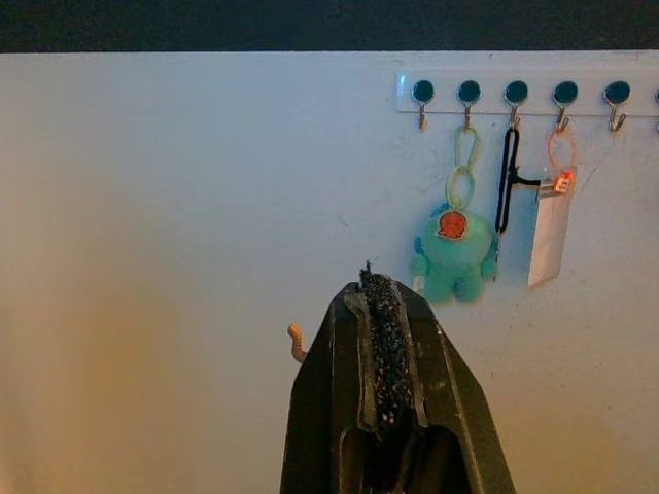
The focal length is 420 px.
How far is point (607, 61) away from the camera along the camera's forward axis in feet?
1.002

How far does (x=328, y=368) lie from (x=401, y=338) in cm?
1.5

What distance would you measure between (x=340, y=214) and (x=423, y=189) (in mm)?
77

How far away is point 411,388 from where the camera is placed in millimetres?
72

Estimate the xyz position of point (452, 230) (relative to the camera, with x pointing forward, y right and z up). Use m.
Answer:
(0.338, 0.101, 0.009)

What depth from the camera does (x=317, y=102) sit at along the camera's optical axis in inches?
14.20

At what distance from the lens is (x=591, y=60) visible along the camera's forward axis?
1.008ft

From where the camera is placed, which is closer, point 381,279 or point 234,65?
point 381,279

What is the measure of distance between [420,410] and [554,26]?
340 millimetres

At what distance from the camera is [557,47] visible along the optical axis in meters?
0.310

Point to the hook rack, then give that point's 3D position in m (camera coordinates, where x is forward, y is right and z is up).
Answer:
(516, 92), at (0.320, 0.145, 0.115)

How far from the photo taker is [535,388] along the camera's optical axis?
14.42 inches

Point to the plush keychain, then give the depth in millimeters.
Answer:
(454, 253), 338 millimeters

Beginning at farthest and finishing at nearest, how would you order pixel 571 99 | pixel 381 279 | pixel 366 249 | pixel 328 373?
1. pixel 366 249
2. pixel 571 99
3. pixel 381 279
4. pixel 328 373

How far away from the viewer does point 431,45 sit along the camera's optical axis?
32.9cm

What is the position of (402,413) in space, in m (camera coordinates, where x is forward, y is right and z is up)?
(0.068, 0.012, -0.028)

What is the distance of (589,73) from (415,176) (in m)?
0.146

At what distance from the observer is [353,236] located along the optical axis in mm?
379

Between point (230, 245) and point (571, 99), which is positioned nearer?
point (571, 99)
